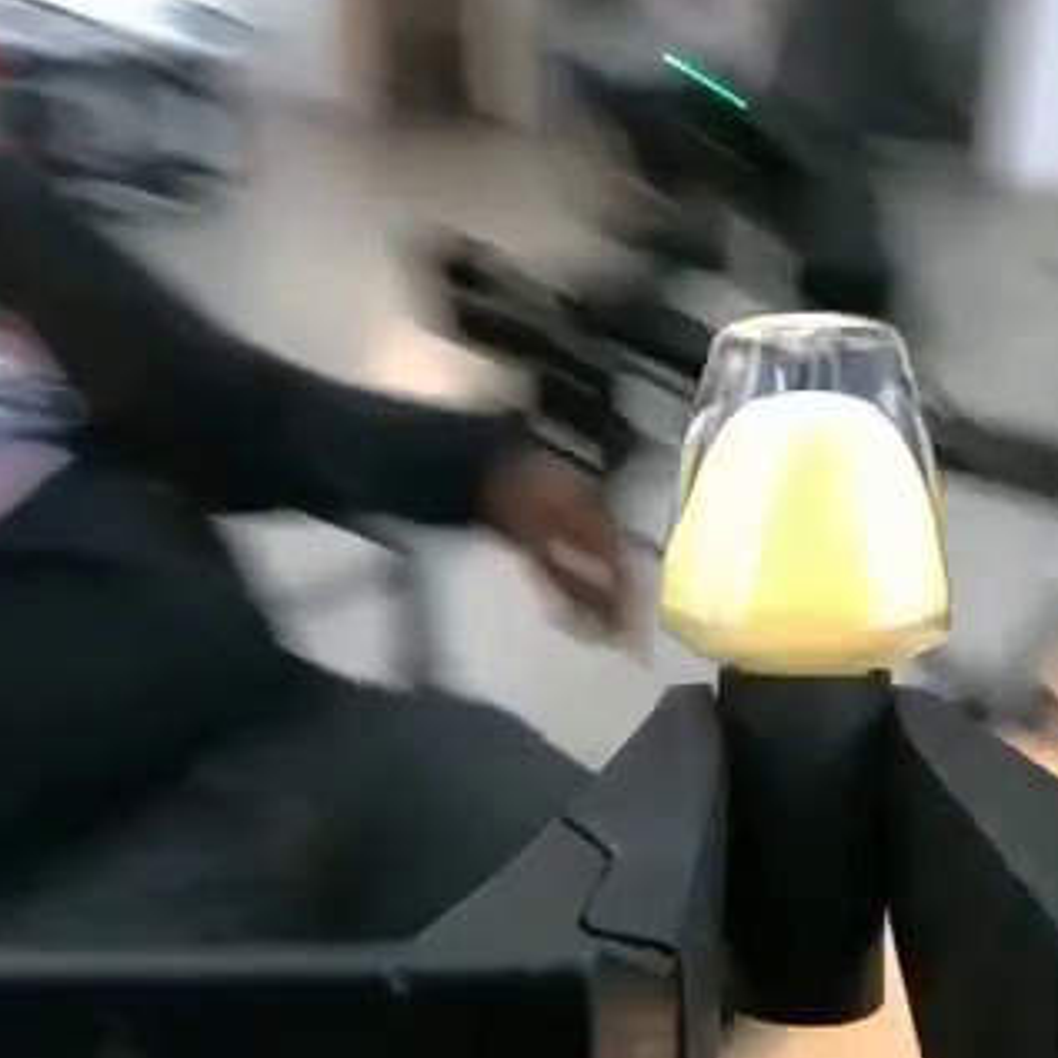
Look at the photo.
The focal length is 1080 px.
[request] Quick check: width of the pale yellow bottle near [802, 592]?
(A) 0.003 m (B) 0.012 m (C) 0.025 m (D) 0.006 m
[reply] C
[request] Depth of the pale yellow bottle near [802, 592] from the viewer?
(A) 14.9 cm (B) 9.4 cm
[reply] B
